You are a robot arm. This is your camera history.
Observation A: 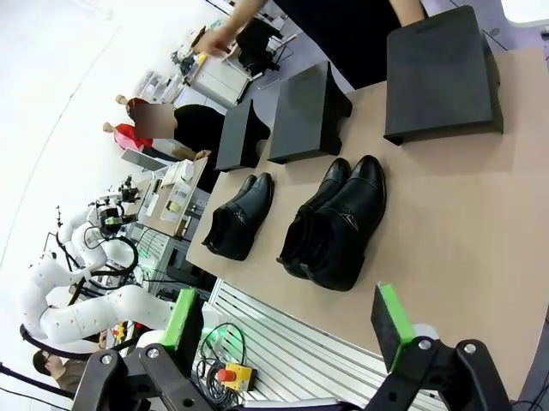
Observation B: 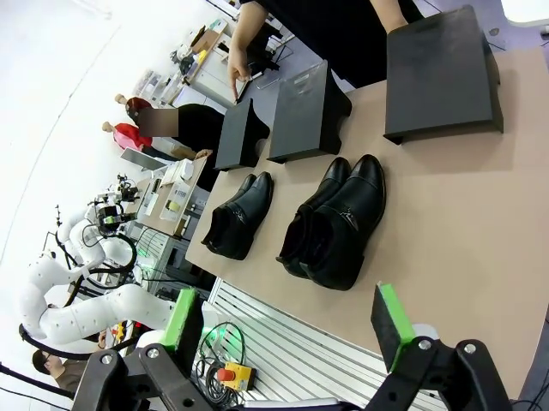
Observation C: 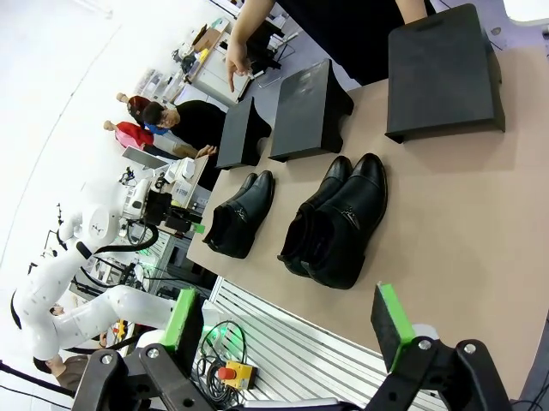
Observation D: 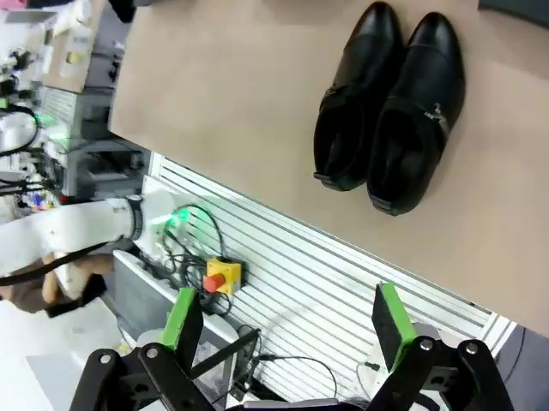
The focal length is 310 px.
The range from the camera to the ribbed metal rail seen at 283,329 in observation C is 0.8m.
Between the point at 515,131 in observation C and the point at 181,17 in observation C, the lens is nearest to the point at 515,131 in observation C.
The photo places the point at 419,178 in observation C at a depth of 0.5m.
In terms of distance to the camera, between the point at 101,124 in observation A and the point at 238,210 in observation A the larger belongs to the point at 101,124 in observation A.
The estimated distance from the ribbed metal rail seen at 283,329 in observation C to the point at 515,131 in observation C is 0.7m.
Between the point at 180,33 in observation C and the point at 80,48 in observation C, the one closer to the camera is the point at 80,48 in observation C.
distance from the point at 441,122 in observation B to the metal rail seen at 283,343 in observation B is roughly 0.7m
